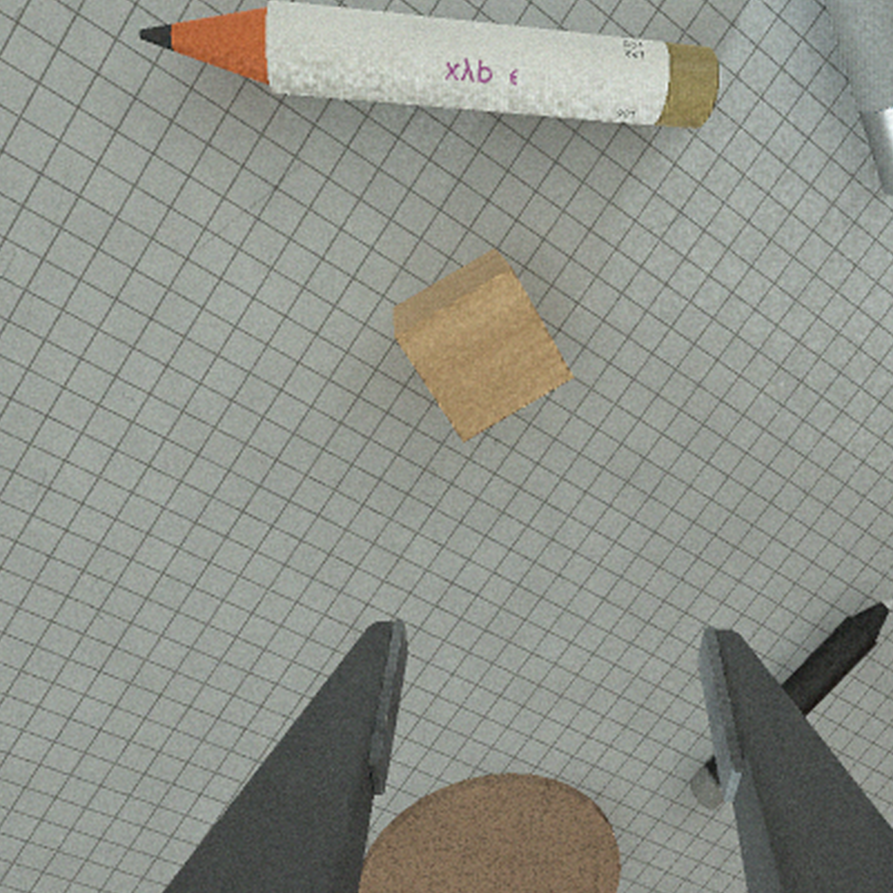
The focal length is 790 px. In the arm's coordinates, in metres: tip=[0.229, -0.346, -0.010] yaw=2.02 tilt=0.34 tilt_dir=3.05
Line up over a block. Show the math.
Block: at (479, 344)
Where the gripper would land: (477, 401)
Gap right in the image ≈ 0.000 m
Gap up in the image ≈ 0.013 m
Image right, in the arm's axes = (cos(yaw), sin(yaw)) = (cos(2.02), sin(2.02)) = (-0.434, 0.901)
Image up, in the arm's axes = (-sin(yaw), cos(yaw)) = (-0.901, -0.434)
Move = gap right × image right + gap up × image up = 0.000 × (-0.434, 0.901) + 0.013 × (-0.901, -0.434) = (-0.012, -0.006) m
Target = tip + move = (0.229, -0.346) + (-0.012, -0.006) = (0.217, -0.352) m
Length of the move = √((-0.012)² + (-0.006)²) = 0.013 m
Lined up to begin with (within 0.02 m)? 0.013 < 0.02, so yes
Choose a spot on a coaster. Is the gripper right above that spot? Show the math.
Coaster: at (495, 849)
Where the gripper would land: (477, 401)
Gap right in the image ≈ 0.008 m
Gap up in the image ≈ -0.159 m
Image right, in the arm's axes = (cos(yaw), sin(yaw)) = (cos(2.02), sin(2.02)) = (-0.434, 0.901)
Image up, in the arm's axes = (-sin(yaw), cos(yaw)) = (-0.901, -0.434)
Move = gap right × image right + gap up × image up = 0.008 × (-0.434, 0.901) + (-0.159) × (-0.901, -0.434) = (0.140, 0.076) m
Target = tip + move = (0.229, -0.346) + (0.140, 0.076) = (0.369, -0.270) m
Length of the move = √(0.140² + 0.076²) = 0.159 m
Lined up (within 0.02 m)? 0.159 ≥ 0.02, so no
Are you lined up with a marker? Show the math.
Marker: at (453, 63)
Where the gripper would land: (477, 401)
Gap right in the image ≈ -0.005 m
Gap up in the image ≈ 0.071 m
Image right, in the arm's axes = (cos(yaw), sin(yaw)) = (cos(2.02), sin(2.02)) = (-0.434, 0.901)
Image up, in the arm's axes = (-sin(yaw), cos(yaw)) = (-0.901, -0.434)
Move = gap right × image right + gap up × image up = -0.005 × (-0.434, 0.901) + 0.071 × (-0.901, -0.434) = (-0.062, -0.035) m
Target = tip + move = (0.229, -0.346) + (-0.062, -0.035) = (0.167, -0.381) m
Length of the move = √((-0.062)² + (-0.035)²) = 0.071 m
Lined up (within 0.02 m)? 0.071 ≥ 0.02, so no
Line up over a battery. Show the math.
Battery: at (885, 47)
Where the gripper would land: (477, 401)
Gap right in the image ≈ 0.095 m
Gap up in the image ≈ 0.078 m
Image right, in the arm's axes = (cos(yaw), sin(yaw)) = (cos(2.02), sin(2.02)) = (-0.434, 0.901)
Image up, in the arm's axes = (-sin(yaw), cos(yaw)) = (-0.901, -0.434)
Move = gap right × image right + gap up × image up = 0.095 × (-0.434, 0.901) + 0.078 × (-0.901, -0.434) = (-0.112, 0.052) m
Target = tip + move = (0.229, -0.346) + (-0.112, 0.052) = (0.117, -0.294) m
Length of the move = √((-0.112)² + 0.052²) = 0.123 m
Lined up to begin with (within 0.02 m)? 0.123 ≥ 0.02, so no
